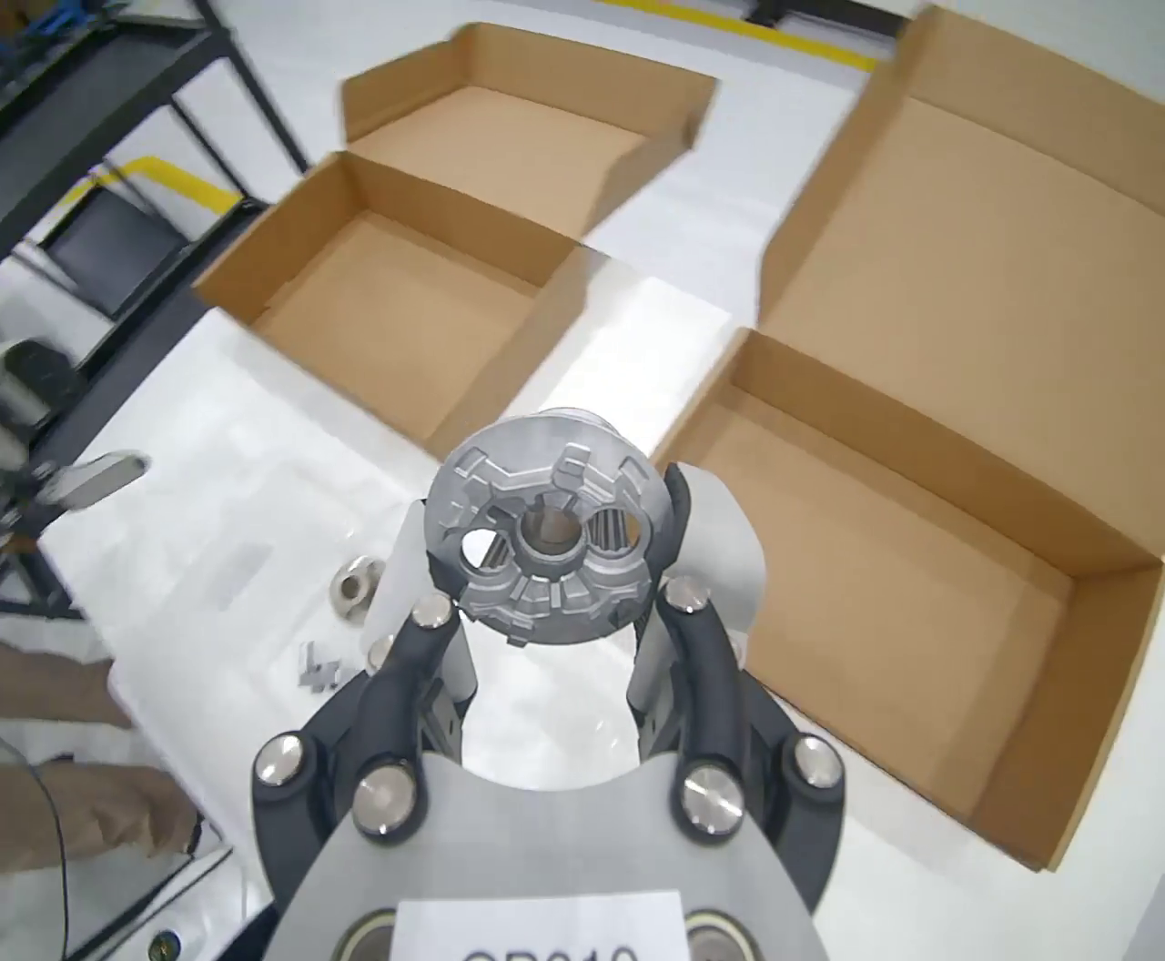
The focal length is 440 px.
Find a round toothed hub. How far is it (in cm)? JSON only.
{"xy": [548, 511], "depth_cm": 11.1}
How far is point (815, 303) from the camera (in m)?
0.311
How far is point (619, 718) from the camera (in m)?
0.315
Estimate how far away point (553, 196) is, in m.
0.412
